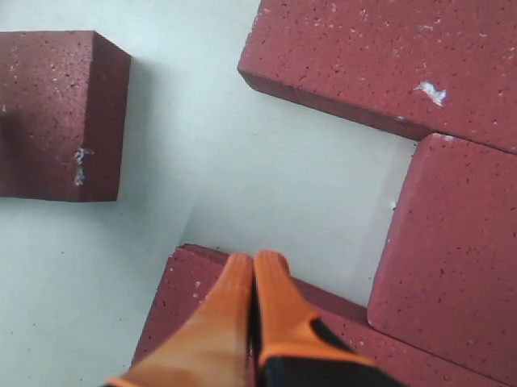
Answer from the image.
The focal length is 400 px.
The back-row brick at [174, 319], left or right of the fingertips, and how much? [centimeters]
5.1 cm to the left

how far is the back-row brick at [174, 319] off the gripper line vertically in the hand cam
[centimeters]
10.2 cm down

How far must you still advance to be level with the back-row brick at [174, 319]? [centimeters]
around 10.6 cm

